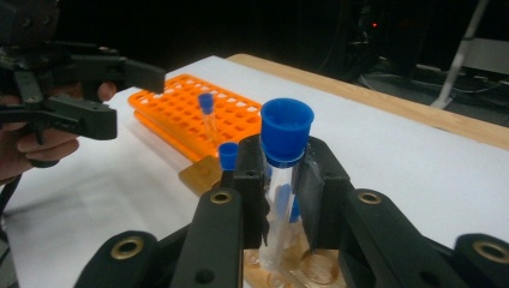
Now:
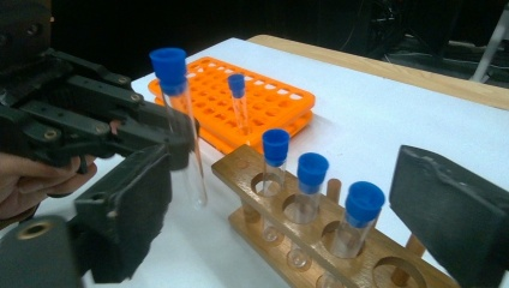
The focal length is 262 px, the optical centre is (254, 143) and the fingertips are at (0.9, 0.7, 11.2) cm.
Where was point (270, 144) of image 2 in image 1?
[225, 155]
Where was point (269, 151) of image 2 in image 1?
[224, 161]
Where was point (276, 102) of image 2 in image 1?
[245, 118]
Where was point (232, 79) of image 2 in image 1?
[202, 98]
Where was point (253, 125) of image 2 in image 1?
[223, 138]
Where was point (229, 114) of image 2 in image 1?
[202, 128]
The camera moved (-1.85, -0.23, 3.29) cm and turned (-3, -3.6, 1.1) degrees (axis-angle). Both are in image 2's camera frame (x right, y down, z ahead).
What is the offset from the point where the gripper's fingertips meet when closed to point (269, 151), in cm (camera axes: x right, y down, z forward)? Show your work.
In image 1: (224, 161)
Lens distortion: small
With the camera's turn undone = (224, 161) rotated by (3, 3.6, -1.1) degrees = (241, 148)
Disparity in x = 241 - 269 = -28 px
Pixels from centre = 241 - 254 = -13 px
Depth = (focal length * move right - pixels from centre * move ahead) / disparity = (262 * (-1.85) - (-13) * 3.29) / (-28) = (-484.7 - (-42.77)) / (-28) = -441.93 / (-28) = 15.8 cm
Right of the camera = (x - centre x) * depth / focal length = (269 - 254) * 15.8 / 262 = 0.9 cm
Down from the camera = (y - centre y) * depth / focal length = (151 - 143) * 15.8 / 262 = 0.5 cm
From the fingertips = (right, down, depth) - fingertips = (0.9, 0.5, 15.8) - (0.9, 0.7, 11.2) = (0.0, -0.2, 4.6) cm
Between the fingers? no
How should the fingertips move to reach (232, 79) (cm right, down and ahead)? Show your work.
In image 1: (202, 98)
Lens distortion: small
With the camera's turn undone = (202, 98) rotated by (3, 3.6, -1.1) degrees = (217, 85)
Disparity in x = 217 - 232 = -15 px
Pixels from centre = 217 - 254 = -37 px
Depth = (focal length * move right - pixels from centre * move ahead) / disparity = (262 * (-1.85) - (-37) * 3.29) / (-15) = (-484.7 - (-121.73)) / (-15) = -362.97 / (-15) = 24.2 cm
Right of the camera = (x - centre x) * depth / focal length = (232 - 254) * 24.2 / 262 = -2.0 cm
Down from the camera = (y - centre y) * depth / focal length = (79 - 143) * 24.2 / 262 = -5.9 cm
From the fingertips = (right, down, depth) - fingertips = (-2.0, -5.9, 24.2) - (0.9, 0.7, 11.2) = (-2.9, -6.6, 13.0) cm
Between the fingers? no
